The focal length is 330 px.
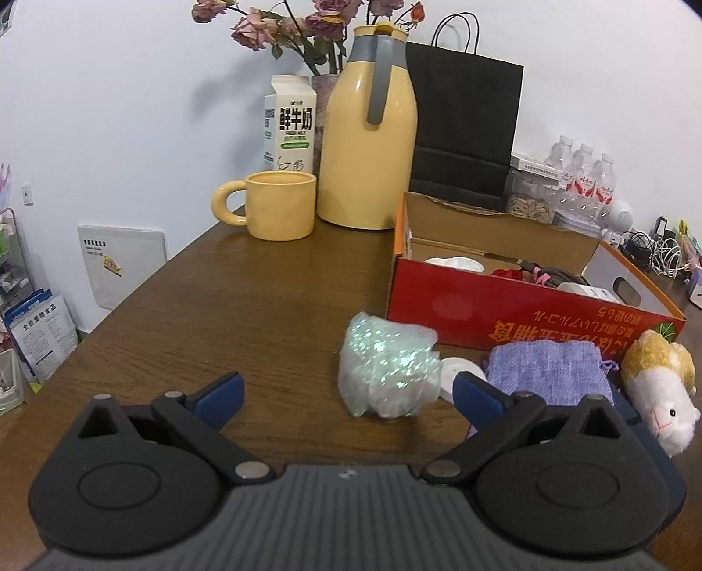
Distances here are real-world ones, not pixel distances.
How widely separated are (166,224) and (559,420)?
958 mm

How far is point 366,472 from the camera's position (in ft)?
0.196

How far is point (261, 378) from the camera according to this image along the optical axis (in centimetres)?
21.5

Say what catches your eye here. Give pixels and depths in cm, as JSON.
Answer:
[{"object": "crumpled iridescent plastic bag", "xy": [386, 367], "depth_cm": 16.8}, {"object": "lilac knitted pouch", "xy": [549, 367], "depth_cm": 19.3}, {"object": "brown wooden table", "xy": [246, 298], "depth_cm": 29.7}]

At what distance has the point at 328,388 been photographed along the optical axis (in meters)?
0.214

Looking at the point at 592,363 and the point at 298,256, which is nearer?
the point at 592,363

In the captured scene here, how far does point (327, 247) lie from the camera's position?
412 millimetres

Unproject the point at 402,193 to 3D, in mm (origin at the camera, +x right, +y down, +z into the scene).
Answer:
(69, -130, 405)

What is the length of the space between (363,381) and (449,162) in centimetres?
49.9

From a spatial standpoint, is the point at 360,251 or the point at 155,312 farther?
the point at 360,251

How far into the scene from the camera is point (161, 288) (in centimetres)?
29.8

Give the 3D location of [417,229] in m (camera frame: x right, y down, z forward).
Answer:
(0.094, -0.091, 0.444)

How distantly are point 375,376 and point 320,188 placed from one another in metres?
0.383

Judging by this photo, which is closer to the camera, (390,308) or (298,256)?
(390,308)

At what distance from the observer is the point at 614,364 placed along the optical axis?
177 millimetres

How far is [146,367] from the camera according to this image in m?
0.206

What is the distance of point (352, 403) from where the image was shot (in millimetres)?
182

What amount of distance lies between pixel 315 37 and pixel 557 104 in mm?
532
